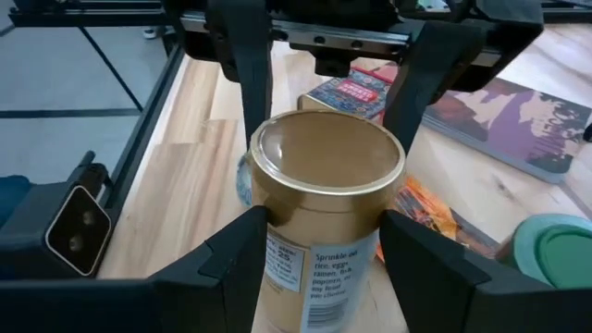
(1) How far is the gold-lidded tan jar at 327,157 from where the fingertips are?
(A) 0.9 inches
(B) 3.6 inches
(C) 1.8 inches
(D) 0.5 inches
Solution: (A)
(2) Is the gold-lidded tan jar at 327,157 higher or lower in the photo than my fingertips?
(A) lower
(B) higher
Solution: (B)
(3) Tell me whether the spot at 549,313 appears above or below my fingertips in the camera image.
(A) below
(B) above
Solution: (A)
